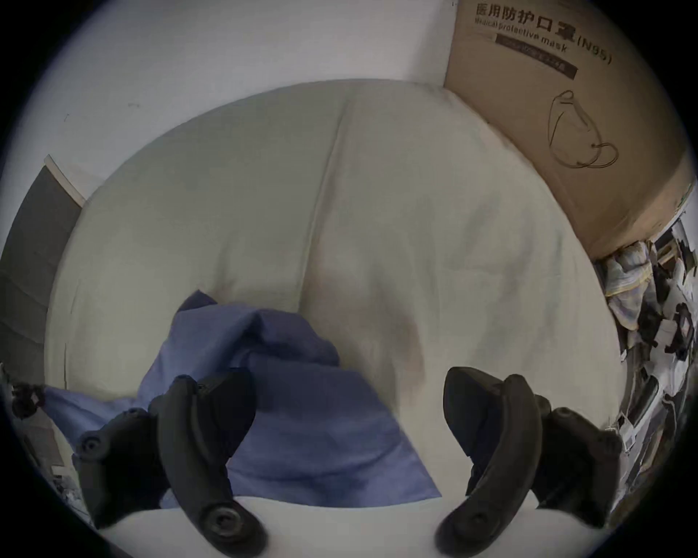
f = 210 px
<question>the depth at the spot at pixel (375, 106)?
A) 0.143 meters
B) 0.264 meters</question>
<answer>B) 0.264 meters</answer>
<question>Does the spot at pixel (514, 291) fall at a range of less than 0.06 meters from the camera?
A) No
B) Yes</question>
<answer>A) No</answer>
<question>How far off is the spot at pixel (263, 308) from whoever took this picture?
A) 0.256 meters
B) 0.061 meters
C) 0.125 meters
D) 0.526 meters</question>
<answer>C) 0.125 meters</answer>
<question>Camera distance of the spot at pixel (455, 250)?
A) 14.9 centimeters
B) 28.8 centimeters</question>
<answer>A) 14.9 centimeters</answer>
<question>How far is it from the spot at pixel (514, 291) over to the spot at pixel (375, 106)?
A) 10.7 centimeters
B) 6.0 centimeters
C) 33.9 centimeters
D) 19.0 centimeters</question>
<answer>C) 33.9 centimeters</answer>
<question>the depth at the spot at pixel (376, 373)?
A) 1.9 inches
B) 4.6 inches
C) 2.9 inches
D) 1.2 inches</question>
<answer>B) 4.6 inches</answer>
